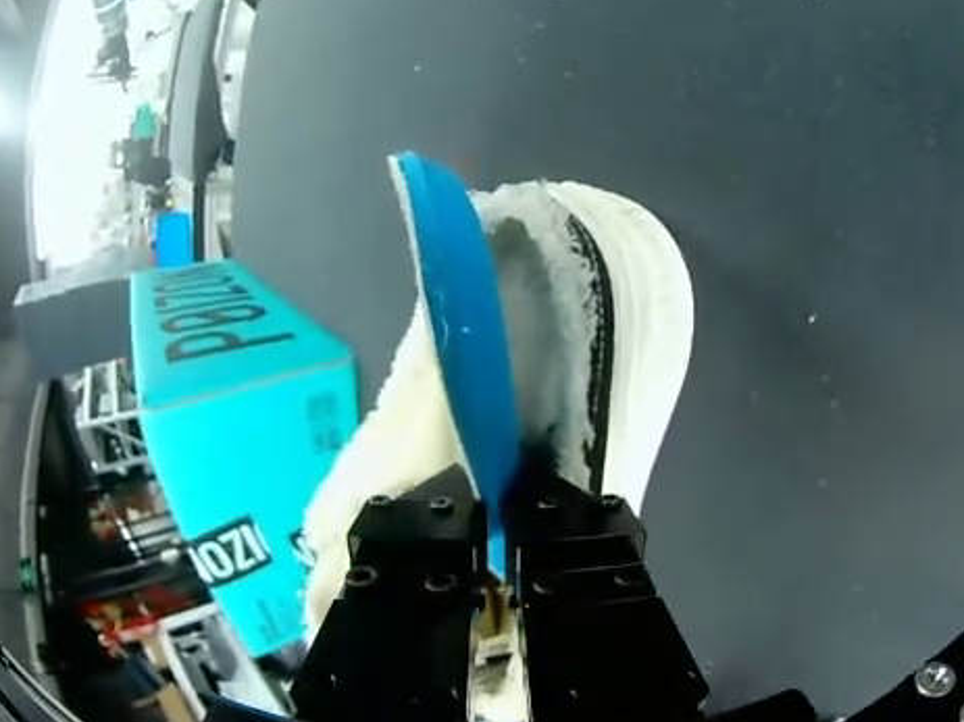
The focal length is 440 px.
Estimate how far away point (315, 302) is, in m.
0.337
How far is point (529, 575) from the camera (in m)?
0.073
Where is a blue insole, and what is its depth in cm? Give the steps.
Pixel: (446, 313)
Opposite edges: (440, 365), (509, 348)
Apparent size = √((509 - 440)² + (365 - 348)²) = 71 px
Real size ≈ 1.7 cm
Distance = focal length · real size / apparent size = 440 · 1.7 / 71 = 10.5 cm
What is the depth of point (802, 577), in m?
0.108
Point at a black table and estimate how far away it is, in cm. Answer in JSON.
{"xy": [813, 105], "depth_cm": 9.4}
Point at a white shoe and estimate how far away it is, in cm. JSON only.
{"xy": [617, 325], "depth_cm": 11.7}
